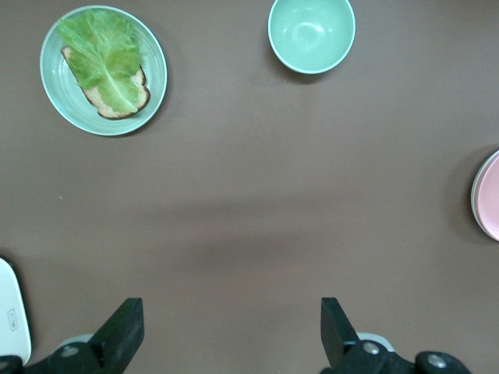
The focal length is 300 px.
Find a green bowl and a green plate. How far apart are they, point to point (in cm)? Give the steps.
Green bowl: at (310, 31), depth ~ 49.8 cm
Green plate: at (66, 97), depth ~ 49.6 cm
Gap in the image plane ~ 41.9 cm
Depth gap = 49.8 - 49.6 = 0.2 cm
Straight-line distance = sqrt(gap in the image plane**2 + depth gap**2) = sqrt(41.9**2 + 0.2**2) = 41.9 cm
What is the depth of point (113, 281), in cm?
56.4
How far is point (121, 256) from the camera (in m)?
0.557
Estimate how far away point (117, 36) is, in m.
0.469
